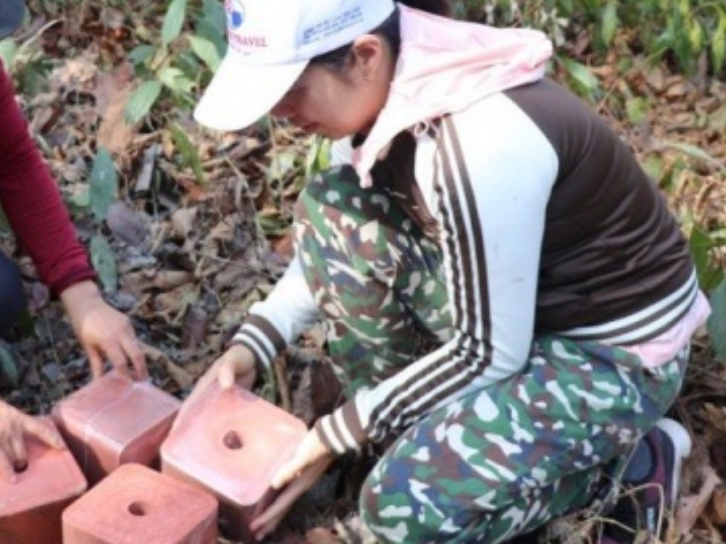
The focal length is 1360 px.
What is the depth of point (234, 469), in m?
2.352
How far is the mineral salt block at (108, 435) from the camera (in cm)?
237.5
